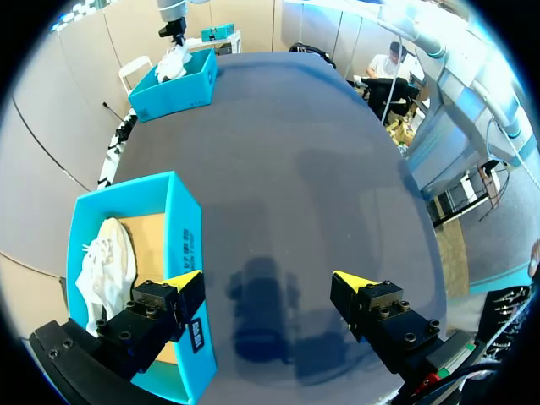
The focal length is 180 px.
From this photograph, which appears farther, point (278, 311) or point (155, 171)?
point (155, 171)

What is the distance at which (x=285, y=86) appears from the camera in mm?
621

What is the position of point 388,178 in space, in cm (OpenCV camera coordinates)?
(34.6, -7.1, 44.0)

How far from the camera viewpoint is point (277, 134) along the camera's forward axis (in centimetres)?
48.6

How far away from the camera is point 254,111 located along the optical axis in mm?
534

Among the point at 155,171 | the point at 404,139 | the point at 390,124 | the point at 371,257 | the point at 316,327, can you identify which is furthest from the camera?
the point at 390,124

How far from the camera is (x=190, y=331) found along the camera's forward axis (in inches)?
7.56

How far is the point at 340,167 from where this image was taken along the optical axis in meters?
0.445

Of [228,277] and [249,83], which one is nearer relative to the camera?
[228,277]

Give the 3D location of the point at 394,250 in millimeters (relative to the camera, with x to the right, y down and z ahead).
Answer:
(306, 116, 349)

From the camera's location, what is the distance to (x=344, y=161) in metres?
0.454

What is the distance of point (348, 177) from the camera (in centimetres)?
43.2

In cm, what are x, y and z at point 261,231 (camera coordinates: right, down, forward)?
(-1.6, 5.9, 36.4)

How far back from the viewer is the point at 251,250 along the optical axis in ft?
1.136

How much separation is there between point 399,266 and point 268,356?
35.9cm

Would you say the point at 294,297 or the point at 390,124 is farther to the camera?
the point at 390,124

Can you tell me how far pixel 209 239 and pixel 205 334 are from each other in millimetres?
195

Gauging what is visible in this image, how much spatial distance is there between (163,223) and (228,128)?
12.75 inches

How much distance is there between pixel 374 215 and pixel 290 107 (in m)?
0.433

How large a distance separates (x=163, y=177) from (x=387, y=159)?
59.8 centimetres

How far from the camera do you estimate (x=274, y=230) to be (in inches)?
14.42

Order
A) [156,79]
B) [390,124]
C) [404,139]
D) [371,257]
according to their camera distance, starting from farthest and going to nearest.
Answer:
1. [390,124]
2. [404,139]
3. [156,79]
4. [371,257]

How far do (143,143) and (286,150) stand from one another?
48.0 cm
